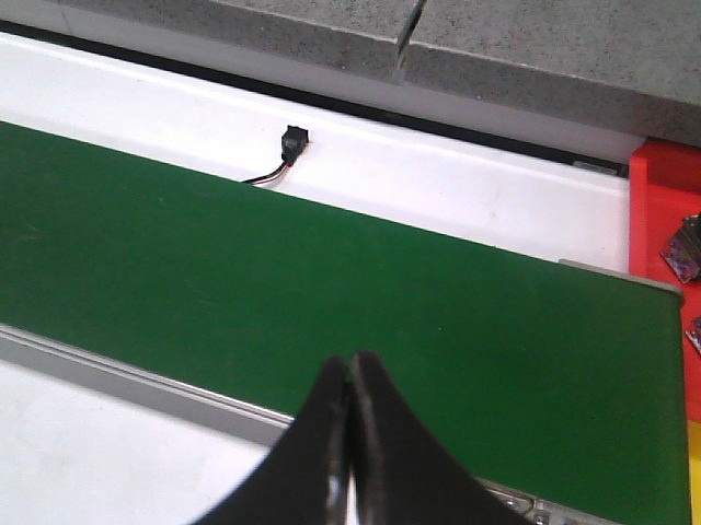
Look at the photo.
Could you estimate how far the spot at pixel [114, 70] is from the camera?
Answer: That's 564mm.
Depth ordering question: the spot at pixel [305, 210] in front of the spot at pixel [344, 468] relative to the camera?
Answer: No.
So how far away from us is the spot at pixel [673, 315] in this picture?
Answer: Somewhere near 325mm.
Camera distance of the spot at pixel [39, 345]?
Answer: Roughly 310mm.
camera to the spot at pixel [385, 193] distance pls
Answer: About 469mm from the camera.
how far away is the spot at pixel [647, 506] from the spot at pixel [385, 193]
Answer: Around 295mm.
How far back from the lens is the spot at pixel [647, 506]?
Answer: Around 262mm.
